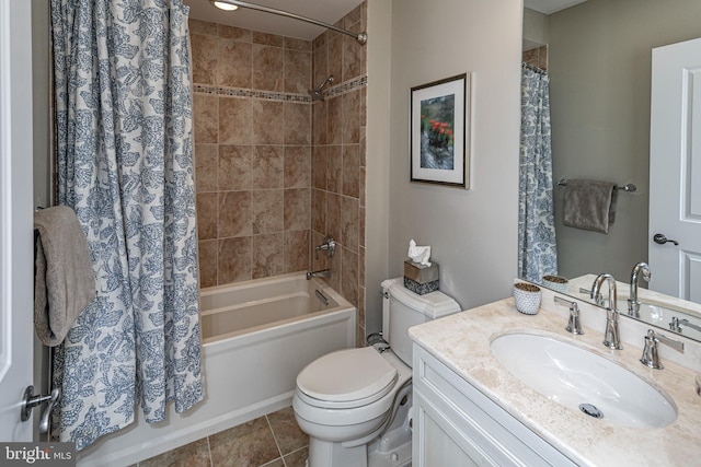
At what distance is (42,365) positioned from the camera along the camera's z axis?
4.57ft

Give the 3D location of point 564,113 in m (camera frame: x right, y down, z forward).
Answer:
(0.81, -0.45, 1.32)

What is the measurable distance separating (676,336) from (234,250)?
2.55 m

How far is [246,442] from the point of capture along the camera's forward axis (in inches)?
75.2

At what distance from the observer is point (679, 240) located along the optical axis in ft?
3.36

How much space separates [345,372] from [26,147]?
147cm

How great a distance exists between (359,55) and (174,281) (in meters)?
1.69

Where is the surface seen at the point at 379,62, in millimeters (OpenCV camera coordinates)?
(178, -1049, 2154)

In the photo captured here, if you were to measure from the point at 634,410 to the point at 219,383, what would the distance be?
6.06 ft

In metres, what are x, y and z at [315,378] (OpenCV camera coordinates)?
(-0.16, 0.69, 1.66)

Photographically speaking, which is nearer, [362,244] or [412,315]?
[412,315]

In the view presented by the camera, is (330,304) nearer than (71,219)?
No

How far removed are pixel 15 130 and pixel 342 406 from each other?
1389mm

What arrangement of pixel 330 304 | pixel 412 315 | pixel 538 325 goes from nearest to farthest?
pixel 538 325 < pixel 412 315 < pixel 330 304

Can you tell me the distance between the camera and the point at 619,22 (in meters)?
1.13

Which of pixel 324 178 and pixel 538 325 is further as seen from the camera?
pixel 324 178

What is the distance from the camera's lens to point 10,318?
641 mm

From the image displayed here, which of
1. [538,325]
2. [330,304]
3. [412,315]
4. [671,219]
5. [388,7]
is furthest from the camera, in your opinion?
[330,304]

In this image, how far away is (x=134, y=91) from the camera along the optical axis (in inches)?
60.5

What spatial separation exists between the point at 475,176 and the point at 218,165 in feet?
6.13

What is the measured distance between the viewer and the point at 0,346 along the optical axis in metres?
0.60

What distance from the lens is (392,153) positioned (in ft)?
7.27

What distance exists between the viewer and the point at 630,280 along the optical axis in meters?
1.14
